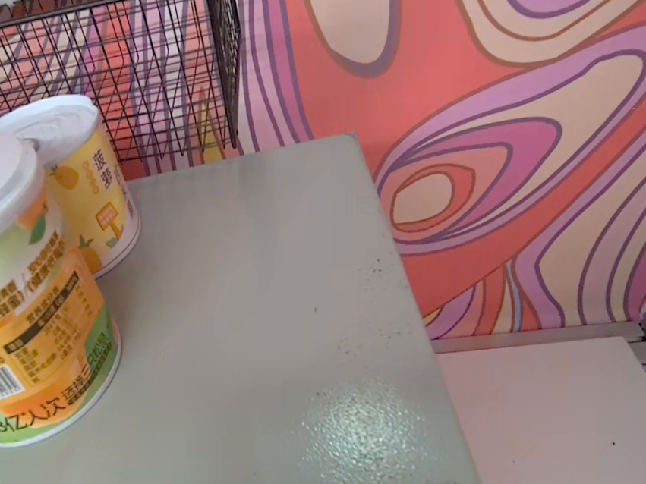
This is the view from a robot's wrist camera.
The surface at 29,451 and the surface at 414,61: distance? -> 42.7 cm
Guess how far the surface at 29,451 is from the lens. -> 16.9 cm
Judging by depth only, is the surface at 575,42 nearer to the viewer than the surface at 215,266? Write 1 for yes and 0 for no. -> 0
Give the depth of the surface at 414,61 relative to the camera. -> 49.0 cm
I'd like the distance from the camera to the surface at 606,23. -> 49.0 cm
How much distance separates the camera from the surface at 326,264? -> 23.5 cm
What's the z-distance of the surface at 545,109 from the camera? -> 52.8 cm
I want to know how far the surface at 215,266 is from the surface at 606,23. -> 40.0 cm
